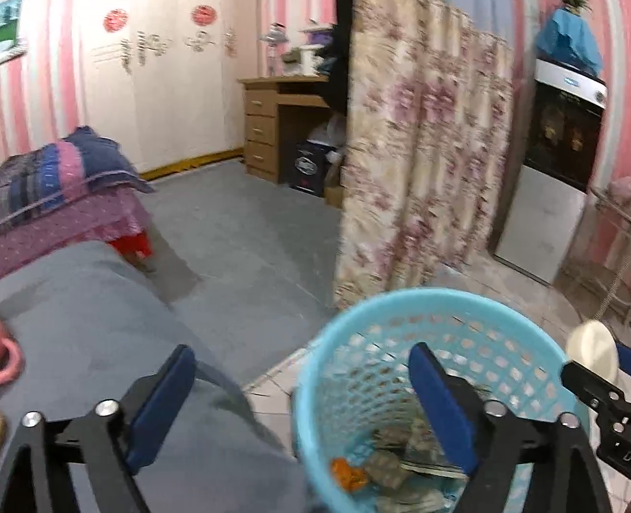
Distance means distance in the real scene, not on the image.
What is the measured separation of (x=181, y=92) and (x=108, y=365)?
2.480 m

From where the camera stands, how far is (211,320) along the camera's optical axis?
36.28 inches

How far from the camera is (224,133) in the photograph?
96.16 inches

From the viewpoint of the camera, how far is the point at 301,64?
5.967 ft

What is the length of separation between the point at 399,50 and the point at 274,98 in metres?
1.408

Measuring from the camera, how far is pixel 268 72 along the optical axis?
7.112 ft

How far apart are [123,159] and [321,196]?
1193mm

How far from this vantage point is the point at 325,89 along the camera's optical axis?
1276 mm

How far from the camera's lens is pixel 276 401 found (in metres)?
0.696

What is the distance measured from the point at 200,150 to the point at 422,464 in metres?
2.638

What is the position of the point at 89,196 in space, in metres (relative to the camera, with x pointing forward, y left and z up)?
(0.750, 0.730, 0.204)

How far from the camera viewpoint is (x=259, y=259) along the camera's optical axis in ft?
4.058

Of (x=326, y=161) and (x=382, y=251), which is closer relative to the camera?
(x=382, y=251)

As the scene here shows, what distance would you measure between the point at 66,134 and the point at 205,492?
3.029 metres

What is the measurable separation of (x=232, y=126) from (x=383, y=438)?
2.693 m

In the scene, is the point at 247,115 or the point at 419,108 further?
the point at 247,115

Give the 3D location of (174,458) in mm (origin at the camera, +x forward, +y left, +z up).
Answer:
(138, 86, -125)

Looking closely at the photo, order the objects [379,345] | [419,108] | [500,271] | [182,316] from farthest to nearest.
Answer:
[500,271], [182,316], [419,108], [379,345]

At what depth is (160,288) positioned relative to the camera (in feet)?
3.396

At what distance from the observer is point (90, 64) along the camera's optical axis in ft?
4.367

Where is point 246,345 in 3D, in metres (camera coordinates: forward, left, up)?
(0.847, 0.204, -0.265)

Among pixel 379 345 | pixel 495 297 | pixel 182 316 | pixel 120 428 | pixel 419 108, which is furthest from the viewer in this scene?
pixel 495 297
